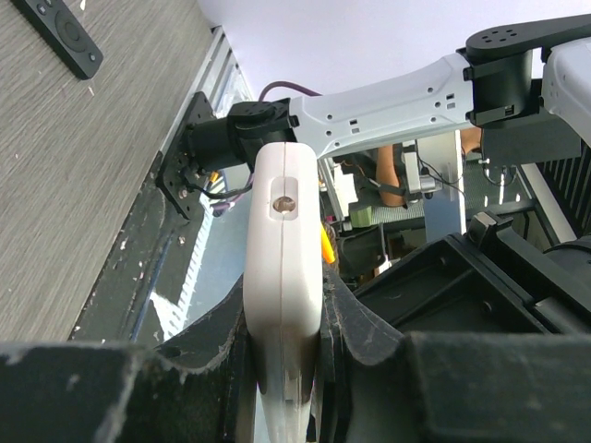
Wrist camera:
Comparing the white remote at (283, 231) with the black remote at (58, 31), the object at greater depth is the black remote.
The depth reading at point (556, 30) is 373 millimetres.
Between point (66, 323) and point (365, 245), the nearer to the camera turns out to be point (66, 323).
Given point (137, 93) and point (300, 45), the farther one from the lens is point (300, 45).
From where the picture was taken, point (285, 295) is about 78 millimetres away.
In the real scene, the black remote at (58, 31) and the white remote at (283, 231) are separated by 337 millimetres, point to point.
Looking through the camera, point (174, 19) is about 547 millimetres away.
